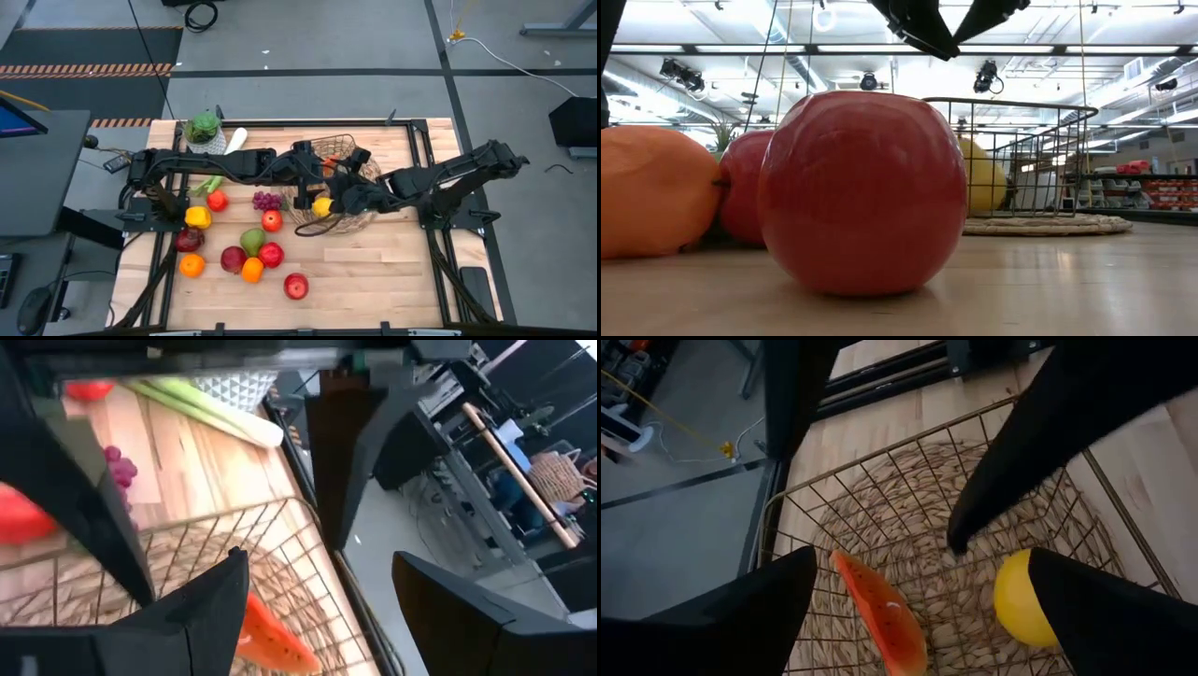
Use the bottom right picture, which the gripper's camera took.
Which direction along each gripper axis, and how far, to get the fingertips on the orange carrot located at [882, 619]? Left by 2.8 centimeters, then down by 13.0 centimeters, then forward by 12.7 centimeters.
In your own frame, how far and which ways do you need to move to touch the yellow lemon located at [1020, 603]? Right by 8.1 centimeters, then down by 9.1 centimeters, then forward by 9.7 centimeters.
